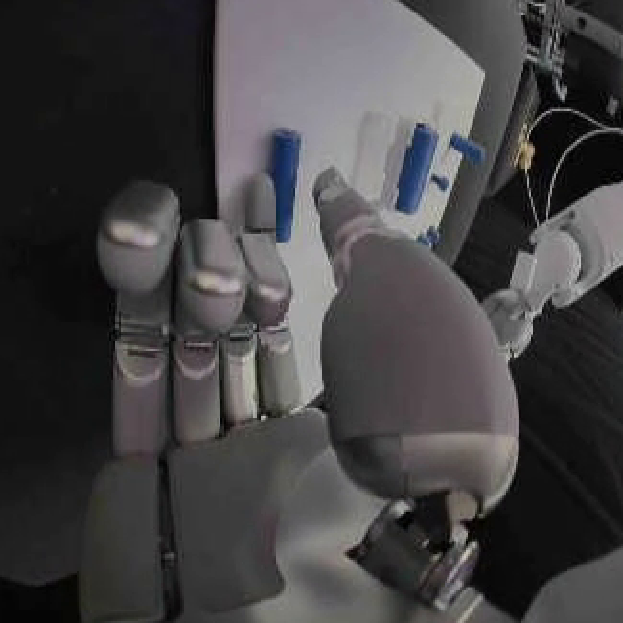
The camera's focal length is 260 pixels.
camera depth of the point at 390,81 - 5.8 in
the point at 305,342 range from camera - 10.2 in
depth to the point at 401,96 - 6.5 in
nearer to lens (the point at 115,64 / the point at 499,202) - the point at 115,64
closest between the point at 265,69 and the point at 453,45 - the point at 265,69
